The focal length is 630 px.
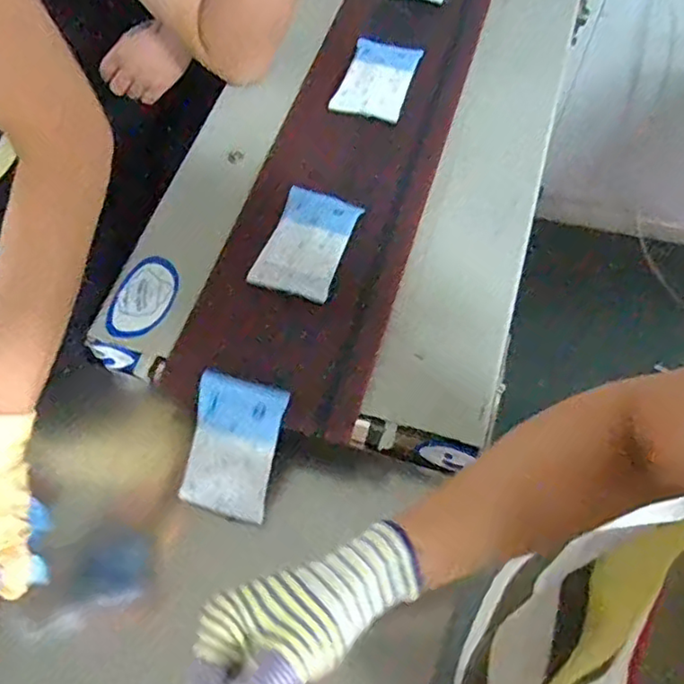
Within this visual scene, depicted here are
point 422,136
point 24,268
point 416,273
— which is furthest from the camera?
point 422,136

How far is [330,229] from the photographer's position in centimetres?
68.7

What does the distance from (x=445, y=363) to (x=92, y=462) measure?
0.453 m

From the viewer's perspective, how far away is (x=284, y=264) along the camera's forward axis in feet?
2.174

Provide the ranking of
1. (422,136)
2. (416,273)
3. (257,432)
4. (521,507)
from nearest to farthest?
(521,507) < (257,432) < (416,273) < (422,136)

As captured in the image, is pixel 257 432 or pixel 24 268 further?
pixel 257 432

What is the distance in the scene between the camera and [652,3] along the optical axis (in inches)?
44.86

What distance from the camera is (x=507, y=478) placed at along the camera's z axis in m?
0.417

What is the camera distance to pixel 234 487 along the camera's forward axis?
61.0 centimetres

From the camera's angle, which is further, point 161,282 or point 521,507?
point 161,282

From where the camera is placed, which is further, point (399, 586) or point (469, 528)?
point (469, 528)

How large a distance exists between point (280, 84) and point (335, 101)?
79mm

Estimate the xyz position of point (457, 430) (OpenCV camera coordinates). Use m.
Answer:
(0.109, 0.084, 0.597)

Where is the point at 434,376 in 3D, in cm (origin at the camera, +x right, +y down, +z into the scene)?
(9.3, 3.4, 62.8)

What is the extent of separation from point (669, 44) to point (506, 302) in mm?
894

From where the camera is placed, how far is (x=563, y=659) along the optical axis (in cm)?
38.1

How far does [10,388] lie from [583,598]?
0.418 meters

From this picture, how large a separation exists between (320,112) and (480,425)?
1.440 ft

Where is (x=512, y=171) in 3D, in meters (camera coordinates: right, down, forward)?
(0.186, -0.187, 0.687)

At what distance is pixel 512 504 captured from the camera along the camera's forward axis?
0.421m

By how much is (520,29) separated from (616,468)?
36.68 inches

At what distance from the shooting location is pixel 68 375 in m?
0.742

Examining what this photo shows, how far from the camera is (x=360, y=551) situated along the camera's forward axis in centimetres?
35.8
